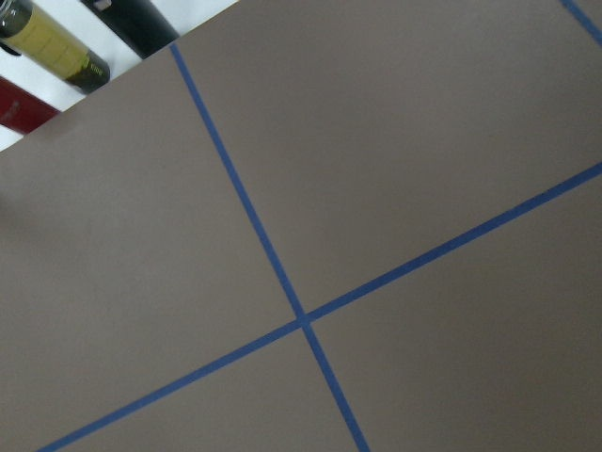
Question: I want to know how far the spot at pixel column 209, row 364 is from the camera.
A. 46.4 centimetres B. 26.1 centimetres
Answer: A

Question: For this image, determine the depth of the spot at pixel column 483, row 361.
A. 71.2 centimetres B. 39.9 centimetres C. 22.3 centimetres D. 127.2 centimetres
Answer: B

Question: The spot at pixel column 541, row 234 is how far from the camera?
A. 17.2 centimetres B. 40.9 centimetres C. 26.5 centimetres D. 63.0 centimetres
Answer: B

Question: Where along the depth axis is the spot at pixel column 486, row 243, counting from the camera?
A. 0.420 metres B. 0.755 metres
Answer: A

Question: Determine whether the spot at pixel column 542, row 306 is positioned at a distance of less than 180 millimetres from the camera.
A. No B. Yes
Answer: A

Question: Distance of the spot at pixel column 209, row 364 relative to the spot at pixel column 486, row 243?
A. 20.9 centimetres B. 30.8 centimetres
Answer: B

